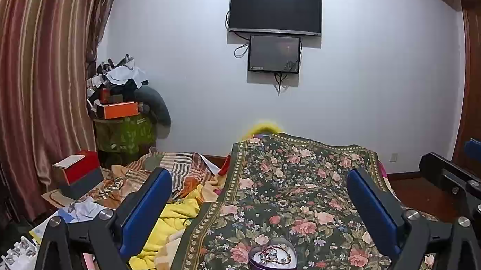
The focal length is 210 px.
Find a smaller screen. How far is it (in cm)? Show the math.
Location: (273, 54)
Edge pixels: (249, 52), (299, 55)
Size in the image = sqrt((299 - 249)^2 + (55 - 52)^2) = 50 px
Real size ≈ 39.5 cm
Distance = focal length * real size / size in the image = 210 * 39.5 / 50 = 165.9 cm
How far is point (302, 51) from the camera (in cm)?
166.0
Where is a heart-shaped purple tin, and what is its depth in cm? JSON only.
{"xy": [272, 266], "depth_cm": 32.9}
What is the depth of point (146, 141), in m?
1.631
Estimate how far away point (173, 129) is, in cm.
184.5
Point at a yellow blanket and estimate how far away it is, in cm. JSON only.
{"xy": [180, 214], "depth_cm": 55.0}
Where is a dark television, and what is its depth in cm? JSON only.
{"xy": [275, 7], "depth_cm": 155.1}
